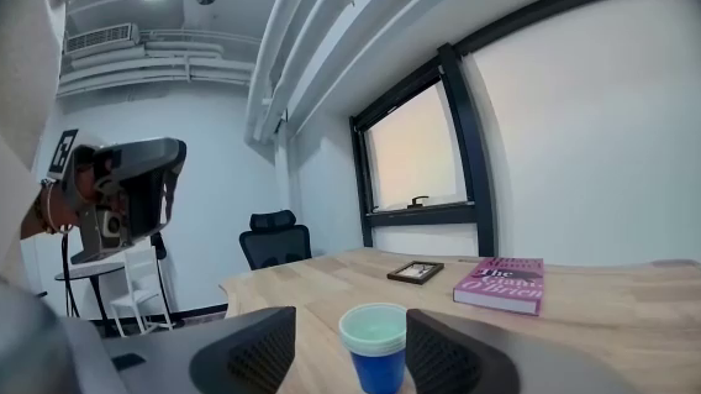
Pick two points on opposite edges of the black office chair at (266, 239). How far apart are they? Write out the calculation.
True span ≈ 50.5 cm
Edges: (241, 244), (308, 231)
Apparent span = √((308 − 241)² + (244 − 231)²) = 68 px
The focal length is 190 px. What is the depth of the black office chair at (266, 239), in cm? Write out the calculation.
Distance from the camera = focal length × true span / apparent span = 190 × 50.5 / 68 = 141.1 cm
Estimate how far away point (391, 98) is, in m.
1.131
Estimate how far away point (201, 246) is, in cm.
175.0
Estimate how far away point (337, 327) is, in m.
0.307
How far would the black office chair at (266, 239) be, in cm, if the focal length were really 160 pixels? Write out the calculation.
Distance from the camera = focal length × true span / apparent span = 160 × 50.5 / 68 = 118.8 cm
